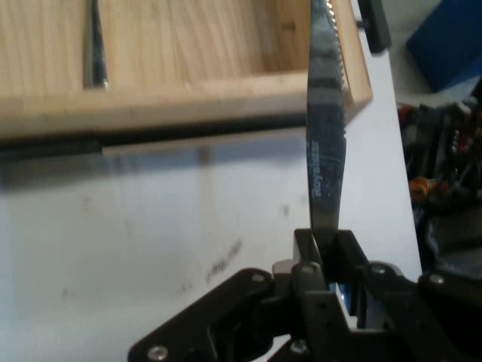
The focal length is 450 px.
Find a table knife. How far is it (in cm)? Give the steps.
Pixel: (325, 150)
Endpoints: (306, 118), (344, 118)
Apparent span = 344 − 306 = 38 px
True span ≈ 1.4 cm
Depth = focal length × true span / apparent span = 450 × 1.4 / 38 = 16.6 cm
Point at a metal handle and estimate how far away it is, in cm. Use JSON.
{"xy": [95, 45], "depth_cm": 41.3}
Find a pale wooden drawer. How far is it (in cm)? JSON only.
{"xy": [188, 99], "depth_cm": 31.5}
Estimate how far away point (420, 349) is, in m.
0.10
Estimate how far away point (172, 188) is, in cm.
41.3
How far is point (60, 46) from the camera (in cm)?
40.9
